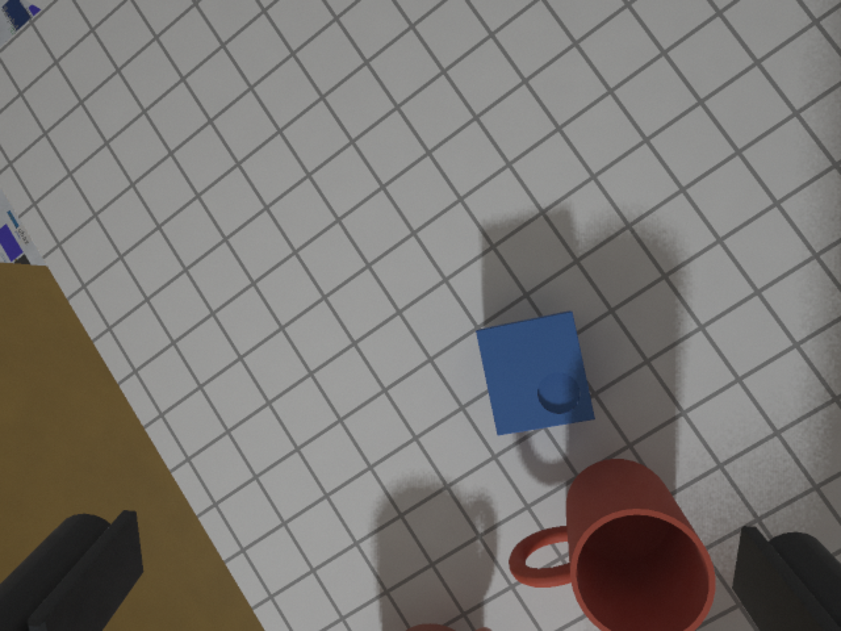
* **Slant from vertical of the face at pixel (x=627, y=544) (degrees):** 90
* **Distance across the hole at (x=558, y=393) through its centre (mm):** 25
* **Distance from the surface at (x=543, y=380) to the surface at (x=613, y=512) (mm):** 92
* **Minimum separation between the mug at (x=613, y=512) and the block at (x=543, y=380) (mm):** 37
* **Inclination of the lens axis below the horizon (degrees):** 78
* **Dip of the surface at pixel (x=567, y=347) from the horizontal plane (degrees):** 0
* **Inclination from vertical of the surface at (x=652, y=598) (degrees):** 0
